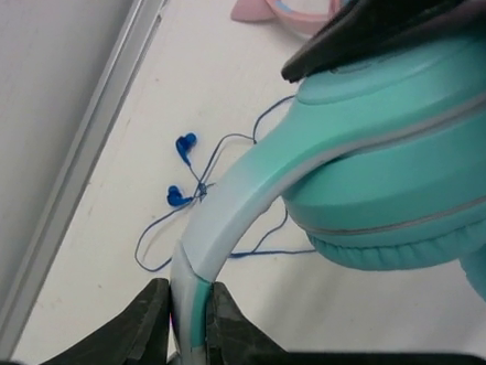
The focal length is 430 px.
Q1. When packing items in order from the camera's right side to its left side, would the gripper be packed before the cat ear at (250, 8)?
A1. No

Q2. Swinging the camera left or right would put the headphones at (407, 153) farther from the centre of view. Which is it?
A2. Left

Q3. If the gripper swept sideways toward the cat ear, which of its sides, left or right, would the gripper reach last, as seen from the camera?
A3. Right

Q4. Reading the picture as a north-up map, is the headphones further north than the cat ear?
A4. No

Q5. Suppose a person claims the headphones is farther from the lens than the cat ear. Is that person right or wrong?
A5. Wrong

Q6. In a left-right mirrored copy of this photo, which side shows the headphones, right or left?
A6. Left

